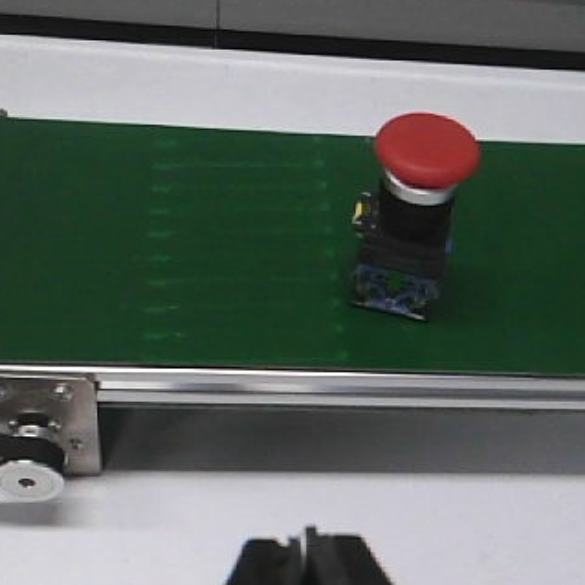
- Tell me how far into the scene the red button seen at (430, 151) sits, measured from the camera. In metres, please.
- The depth is 0.33 metres.
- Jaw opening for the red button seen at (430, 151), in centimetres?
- My estimate is 4 centimetres.
